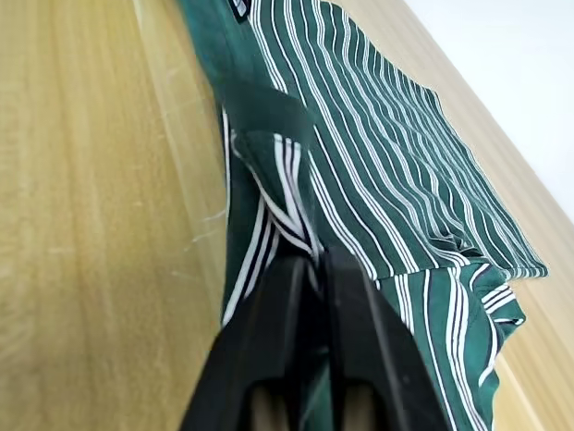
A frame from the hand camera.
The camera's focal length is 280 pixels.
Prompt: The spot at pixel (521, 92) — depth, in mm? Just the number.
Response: 548

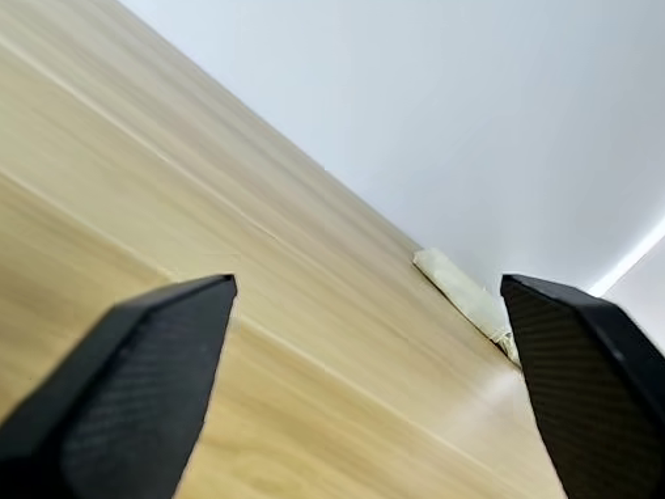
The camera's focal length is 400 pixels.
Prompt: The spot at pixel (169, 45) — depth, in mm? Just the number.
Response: 525

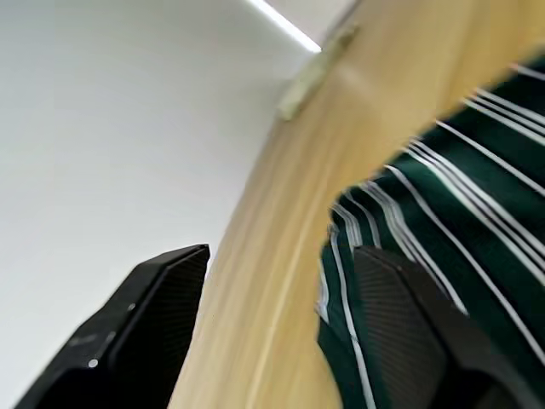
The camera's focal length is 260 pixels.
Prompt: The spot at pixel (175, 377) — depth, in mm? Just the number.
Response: 73

